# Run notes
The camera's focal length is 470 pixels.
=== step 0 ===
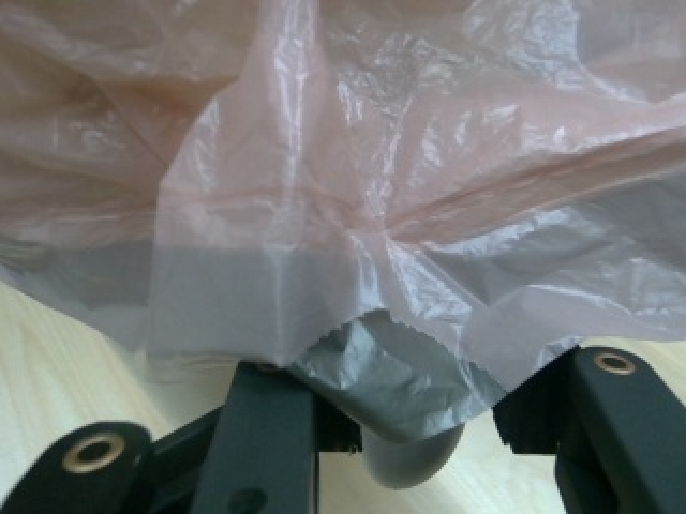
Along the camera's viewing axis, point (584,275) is 8 cm out.
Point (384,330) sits 7 cm from the camera.
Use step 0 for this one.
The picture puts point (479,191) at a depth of 7 cm.
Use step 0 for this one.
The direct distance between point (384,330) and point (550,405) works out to 3 cm.
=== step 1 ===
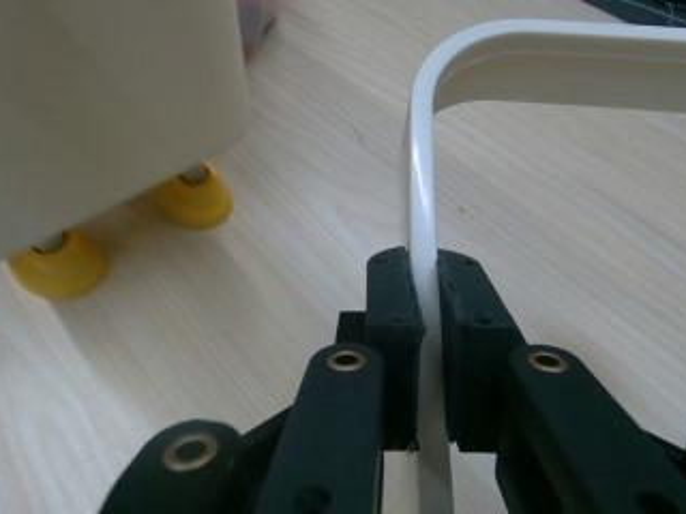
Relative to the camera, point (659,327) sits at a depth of 24 cm.
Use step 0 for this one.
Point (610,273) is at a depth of 8 cm.
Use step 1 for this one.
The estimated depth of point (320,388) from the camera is 6 cm.
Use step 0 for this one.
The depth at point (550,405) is 8 cm.
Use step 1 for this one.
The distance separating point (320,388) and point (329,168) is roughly 25 cm.
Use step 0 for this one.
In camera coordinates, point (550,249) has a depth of 7 cm.
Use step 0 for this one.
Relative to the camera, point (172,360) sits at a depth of 8 cm.
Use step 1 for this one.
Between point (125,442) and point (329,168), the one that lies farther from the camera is point (329,168).
